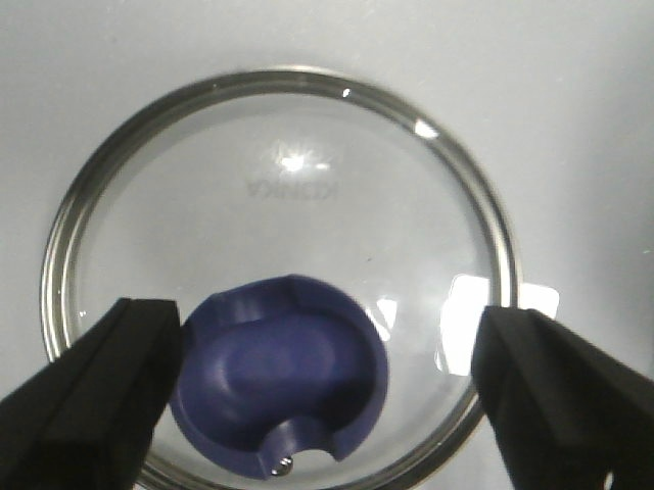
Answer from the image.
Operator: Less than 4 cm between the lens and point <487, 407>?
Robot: no
